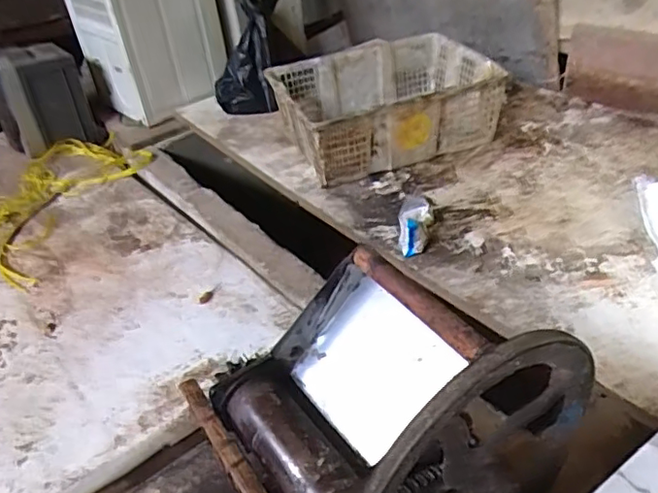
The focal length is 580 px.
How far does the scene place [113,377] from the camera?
3.051 ft

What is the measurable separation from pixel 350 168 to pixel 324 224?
14.9 centimetres

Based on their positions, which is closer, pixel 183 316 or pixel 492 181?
pixel 183 316

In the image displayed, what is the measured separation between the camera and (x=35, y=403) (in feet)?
2.95

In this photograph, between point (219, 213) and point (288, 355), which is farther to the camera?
point (219, 213)

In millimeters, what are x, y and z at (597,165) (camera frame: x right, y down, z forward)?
(570, -172, 1237)

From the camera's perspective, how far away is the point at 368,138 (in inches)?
47.62

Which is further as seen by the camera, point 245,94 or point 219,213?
point 245,94

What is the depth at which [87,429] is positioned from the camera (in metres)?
0.84

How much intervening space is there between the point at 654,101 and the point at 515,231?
0.60 metres

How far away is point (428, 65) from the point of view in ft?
5.03

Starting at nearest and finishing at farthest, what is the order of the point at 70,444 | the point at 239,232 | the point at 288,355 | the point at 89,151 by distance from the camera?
the point at 288,355, the point at 70,444, the point at 239,232, the point at 89,151

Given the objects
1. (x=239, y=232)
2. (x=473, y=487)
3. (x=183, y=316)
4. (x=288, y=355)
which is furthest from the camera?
(x=239, y=232)

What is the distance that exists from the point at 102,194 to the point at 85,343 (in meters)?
0.52

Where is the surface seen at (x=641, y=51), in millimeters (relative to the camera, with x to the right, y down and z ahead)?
(725, -451, 1350)

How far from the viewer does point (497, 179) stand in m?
1.22

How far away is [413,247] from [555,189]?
35.2 centimetres

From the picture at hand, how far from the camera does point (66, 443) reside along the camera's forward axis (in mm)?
830

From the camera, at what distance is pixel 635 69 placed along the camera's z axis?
1374mm

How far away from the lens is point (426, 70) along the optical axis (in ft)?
5.02

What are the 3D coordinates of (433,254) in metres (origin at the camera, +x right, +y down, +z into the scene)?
(0.186, 0.015, 1.038)

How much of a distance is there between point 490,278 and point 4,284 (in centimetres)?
92.2

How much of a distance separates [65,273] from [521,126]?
106.5 centimetres
